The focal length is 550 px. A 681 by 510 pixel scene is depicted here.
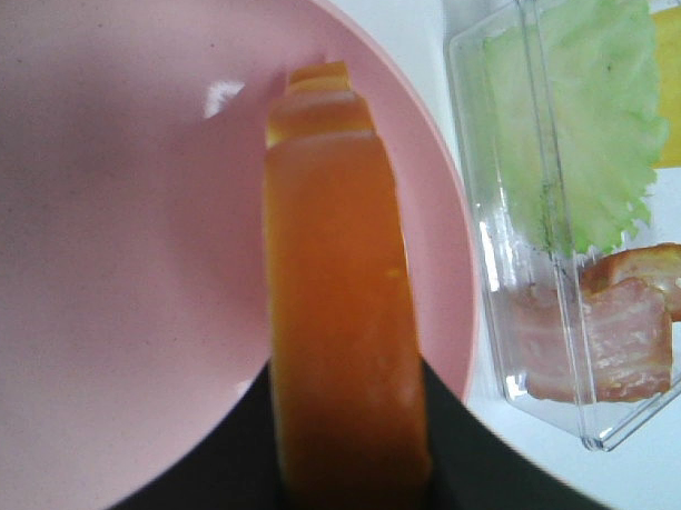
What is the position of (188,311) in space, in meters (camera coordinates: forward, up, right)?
(0.176, -0.018, -0.048)

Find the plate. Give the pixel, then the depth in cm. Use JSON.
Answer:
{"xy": [122, 271], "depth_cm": 16.5}

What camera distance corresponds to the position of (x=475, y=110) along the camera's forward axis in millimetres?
235

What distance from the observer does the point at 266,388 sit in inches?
3.74

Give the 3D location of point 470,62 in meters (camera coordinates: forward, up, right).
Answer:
(0.232, 0.082, 0.055)

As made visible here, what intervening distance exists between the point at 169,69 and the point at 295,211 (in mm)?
118

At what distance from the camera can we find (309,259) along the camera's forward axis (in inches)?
2.79

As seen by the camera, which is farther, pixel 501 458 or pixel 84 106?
pixel 84 106

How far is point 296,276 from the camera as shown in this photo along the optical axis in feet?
0.232

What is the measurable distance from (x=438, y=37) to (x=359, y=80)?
0.062 meters

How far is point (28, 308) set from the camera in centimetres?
15.1

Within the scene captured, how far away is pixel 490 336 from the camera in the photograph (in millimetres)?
255

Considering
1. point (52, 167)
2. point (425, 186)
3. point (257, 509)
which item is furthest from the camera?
point (425, 186)

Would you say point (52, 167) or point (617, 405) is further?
point (617, 405)

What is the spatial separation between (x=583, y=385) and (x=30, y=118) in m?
0.211

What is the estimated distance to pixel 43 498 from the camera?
0.504 feet

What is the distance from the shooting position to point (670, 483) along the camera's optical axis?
0.353m

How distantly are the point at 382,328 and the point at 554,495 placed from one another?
0.027m

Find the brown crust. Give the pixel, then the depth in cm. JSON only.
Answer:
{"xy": [338, 327], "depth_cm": 7.0}
